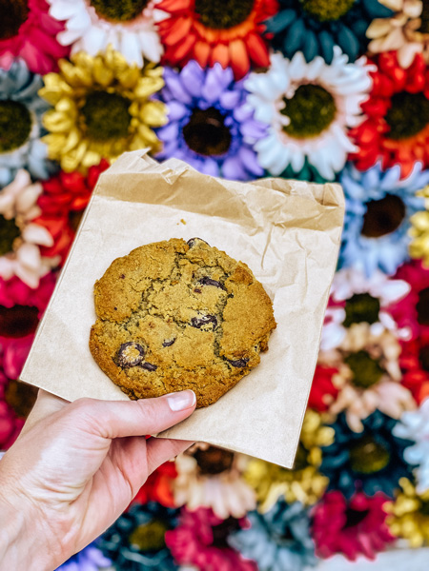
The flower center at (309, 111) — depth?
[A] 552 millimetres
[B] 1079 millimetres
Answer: [A]
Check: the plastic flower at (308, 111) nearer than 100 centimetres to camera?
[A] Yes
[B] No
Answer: [A]
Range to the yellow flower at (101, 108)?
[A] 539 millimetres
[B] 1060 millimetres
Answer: [A]
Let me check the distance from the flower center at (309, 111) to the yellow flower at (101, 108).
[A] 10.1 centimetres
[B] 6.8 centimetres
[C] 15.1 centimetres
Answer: [C]
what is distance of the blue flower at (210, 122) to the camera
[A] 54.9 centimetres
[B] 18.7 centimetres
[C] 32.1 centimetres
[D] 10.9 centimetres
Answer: [A]
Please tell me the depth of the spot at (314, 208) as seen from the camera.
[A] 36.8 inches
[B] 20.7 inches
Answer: [B]
